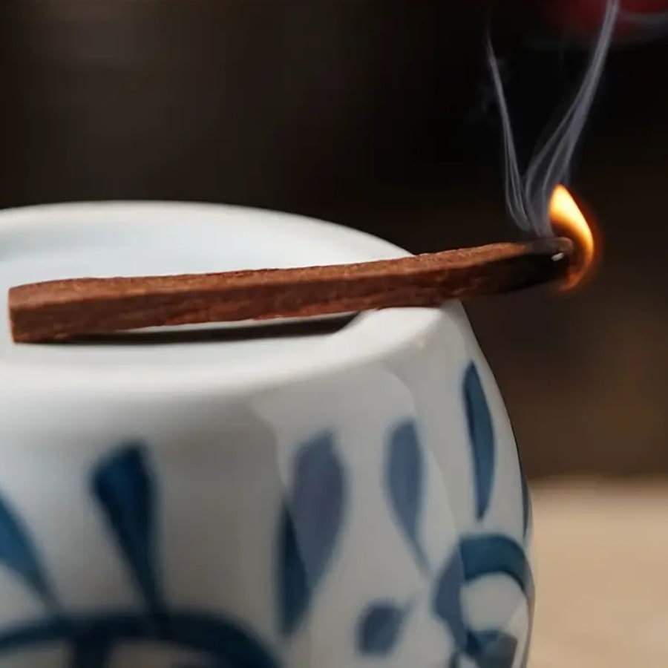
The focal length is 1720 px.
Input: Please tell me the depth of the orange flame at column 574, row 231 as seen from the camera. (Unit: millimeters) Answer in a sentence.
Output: The orange flame at column 574, row 231 sits about 168 millimetres away.
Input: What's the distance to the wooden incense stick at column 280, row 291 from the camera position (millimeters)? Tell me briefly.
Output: Somewhere near 155 millimetres.
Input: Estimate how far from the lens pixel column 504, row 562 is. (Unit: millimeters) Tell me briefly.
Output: Estimated at 158 millimetres.
